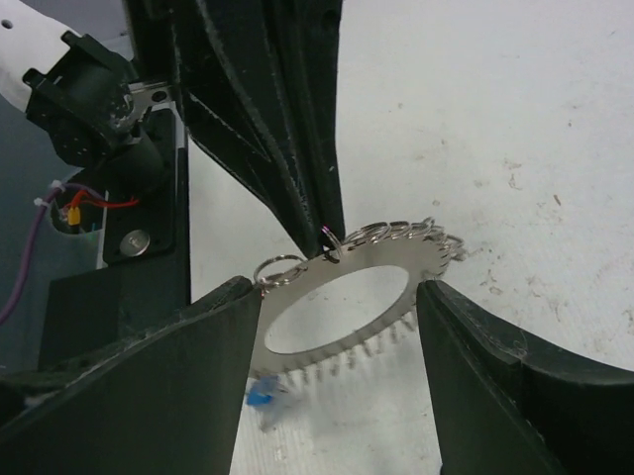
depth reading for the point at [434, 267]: 20 centimeters
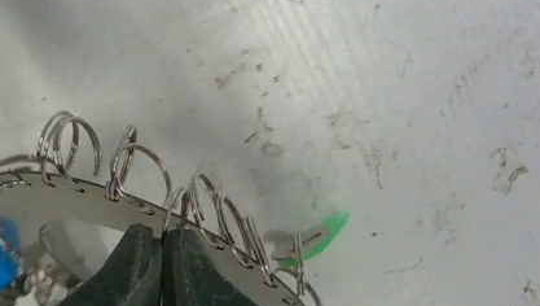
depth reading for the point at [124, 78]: 25 centimeters
